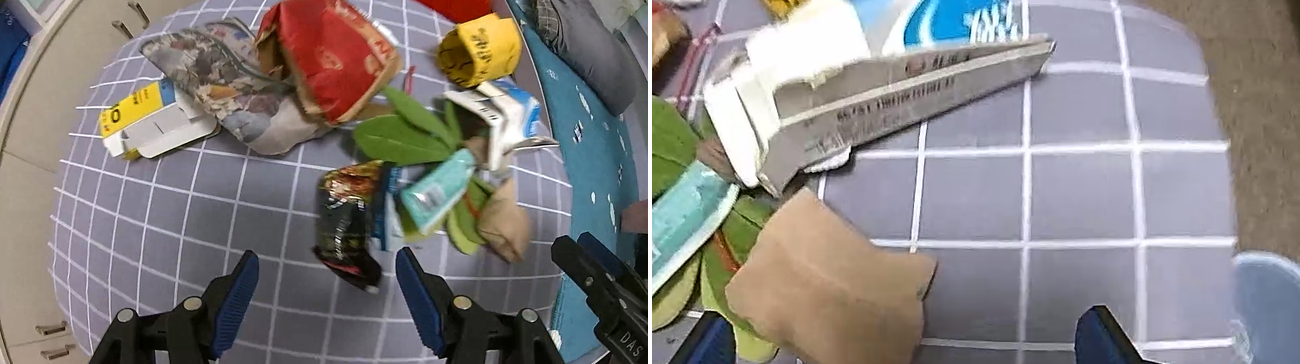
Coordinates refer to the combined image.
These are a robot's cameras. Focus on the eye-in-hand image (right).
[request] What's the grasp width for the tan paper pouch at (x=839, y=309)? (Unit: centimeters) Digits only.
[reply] 6.2
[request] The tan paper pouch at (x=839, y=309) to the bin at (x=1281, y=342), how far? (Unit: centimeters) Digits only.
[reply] 72.3
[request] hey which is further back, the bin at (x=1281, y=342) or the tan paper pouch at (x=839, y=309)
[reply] bin
